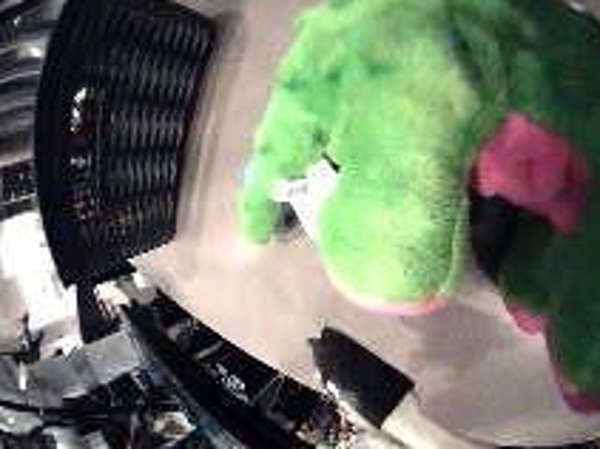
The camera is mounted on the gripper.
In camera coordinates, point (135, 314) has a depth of 0.392 metres.
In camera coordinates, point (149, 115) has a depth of 0.145 metres.
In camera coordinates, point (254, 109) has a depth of 0.137 metres.
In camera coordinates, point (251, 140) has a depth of 0.143 metres.
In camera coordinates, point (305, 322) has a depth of 0.142 metres.
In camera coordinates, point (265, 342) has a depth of 0.174 metres.
